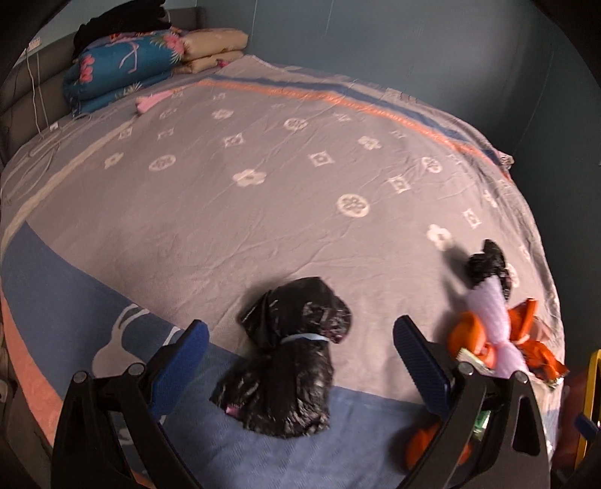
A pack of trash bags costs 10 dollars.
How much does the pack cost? The pack costs 10 dollars.
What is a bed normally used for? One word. Sleeping
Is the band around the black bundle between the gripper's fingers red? No, it's pale blue.
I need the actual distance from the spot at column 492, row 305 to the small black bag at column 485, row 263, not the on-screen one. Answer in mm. Roughly 59mm.
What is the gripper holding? Nothing, it's empty.
